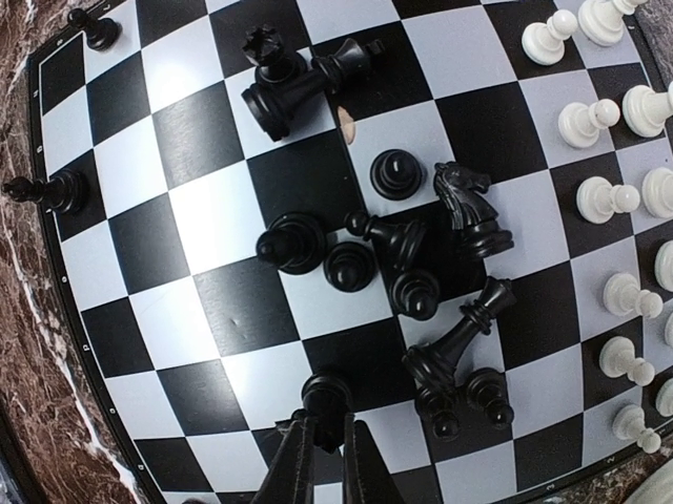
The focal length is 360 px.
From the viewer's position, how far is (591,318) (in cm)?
10.4

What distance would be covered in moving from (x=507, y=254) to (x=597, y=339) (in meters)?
0.052

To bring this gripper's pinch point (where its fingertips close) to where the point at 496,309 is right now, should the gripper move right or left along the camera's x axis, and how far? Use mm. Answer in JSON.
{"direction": "right", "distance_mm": 51}

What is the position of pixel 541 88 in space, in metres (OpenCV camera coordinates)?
(0.073, -0.056, 0.099)

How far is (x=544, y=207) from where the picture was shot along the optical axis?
0.340 ft

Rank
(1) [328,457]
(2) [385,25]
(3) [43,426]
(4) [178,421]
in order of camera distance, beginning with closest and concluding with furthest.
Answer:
1. (1) [328,457]
2. (2) [385,25]
3. (4) [178,421]
4. (3) [43,426]

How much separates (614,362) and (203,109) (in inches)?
6.88

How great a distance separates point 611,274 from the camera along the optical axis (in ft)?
0.334

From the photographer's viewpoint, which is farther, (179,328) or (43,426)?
(43,426)

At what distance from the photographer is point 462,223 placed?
0.098 metres

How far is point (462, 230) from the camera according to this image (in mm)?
99

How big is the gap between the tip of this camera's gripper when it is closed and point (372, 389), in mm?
29

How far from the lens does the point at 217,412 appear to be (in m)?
0.126

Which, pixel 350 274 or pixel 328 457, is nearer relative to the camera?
pixel 328 457

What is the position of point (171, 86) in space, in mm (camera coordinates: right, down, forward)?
(-58, -62, 116)

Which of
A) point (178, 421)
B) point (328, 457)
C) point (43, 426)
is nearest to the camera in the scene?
point (328, 457)

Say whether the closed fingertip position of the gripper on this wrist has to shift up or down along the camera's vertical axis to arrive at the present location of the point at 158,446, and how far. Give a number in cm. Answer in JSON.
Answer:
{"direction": "down", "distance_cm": 3.5}

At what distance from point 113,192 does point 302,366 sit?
0.098m

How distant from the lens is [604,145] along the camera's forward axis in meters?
0.098

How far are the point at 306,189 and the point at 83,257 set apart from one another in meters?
0.099

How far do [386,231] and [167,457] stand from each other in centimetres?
13.5

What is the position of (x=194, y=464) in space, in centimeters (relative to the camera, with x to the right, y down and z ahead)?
(-5.8, 9.2, 13.1)

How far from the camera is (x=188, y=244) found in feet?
0.395

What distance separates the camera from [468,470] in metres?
0.116

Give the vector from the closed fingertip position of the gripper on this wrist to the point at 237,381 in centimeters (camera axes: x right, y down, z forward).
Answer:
(-3.3, -0.5, 3.0)
